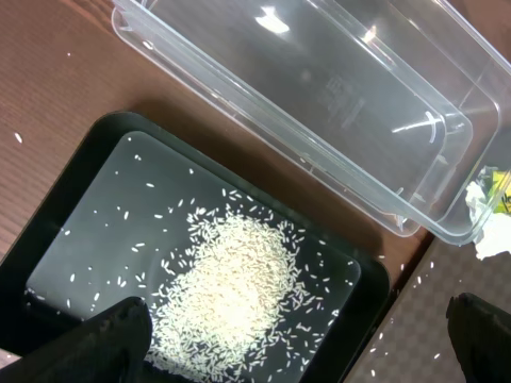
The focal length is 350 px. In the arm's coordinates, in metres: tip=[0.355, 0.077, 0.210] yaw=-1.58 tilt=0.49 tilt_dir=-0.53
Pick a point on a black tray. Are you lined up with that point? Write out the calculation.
Black tray: at (20, 320)
Spot straight below the gripper: (230, 221)
Gap right in the picture ≈ -0.159 m
Gap up in the picture ≈ -0.073 m
Picture right, in the arm's axes = (cos(yaw), sin(yaw)) = (cos(-1.58), sin(-1.58)) = (-0.009, -1.000)
Picture up, in the arm's axes = (-sin(yaw), cos(yaw)) = (1.000, -0.009)
Move = gap right × picture right + gap up × picture up = -0.159 × (-0.009, -1.000) + (-0.073) × (1.000, -0.009) = (-0.072, 0.160) m
New position = tip + move = (0.355, 0.077) + (-0.072, 0.160) = (0.283, 0.237) m
Distance to move = √((-0.072)² + 0.160²) = 0.175 m
Lined up (within 0.02 m)? 0.175 ≥ 0.02, so no
